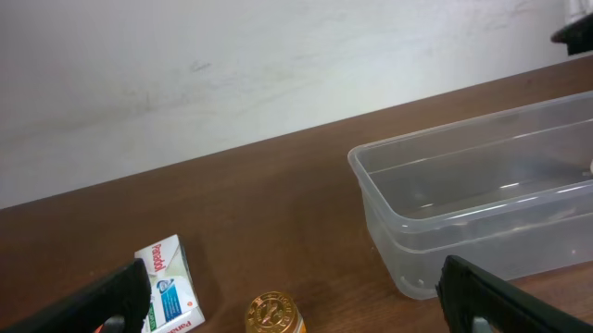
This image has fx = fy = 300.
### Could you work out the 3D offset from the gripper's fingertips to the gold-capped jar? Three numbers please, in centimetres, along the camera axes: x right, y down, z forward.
(-1.7, 7.5, 12.3)

